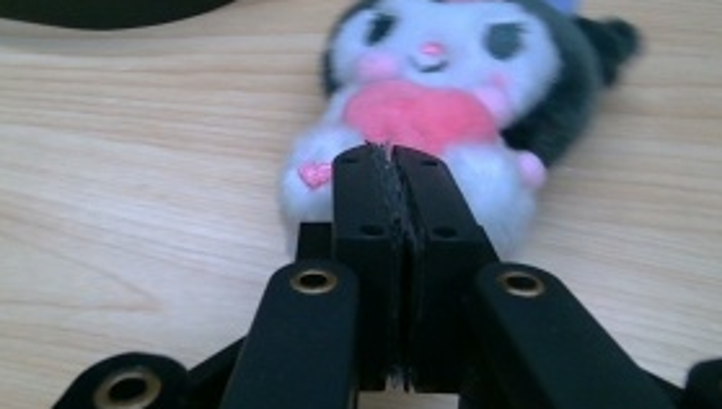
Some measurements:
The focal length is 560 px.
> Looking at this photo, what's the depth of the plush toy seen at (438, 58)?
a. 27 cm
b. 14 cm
b
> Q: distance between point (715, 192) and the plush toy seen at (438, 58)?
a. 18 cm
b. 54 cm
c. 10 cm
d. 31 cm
c
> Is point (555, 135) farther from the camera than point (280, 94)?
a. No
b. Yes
a
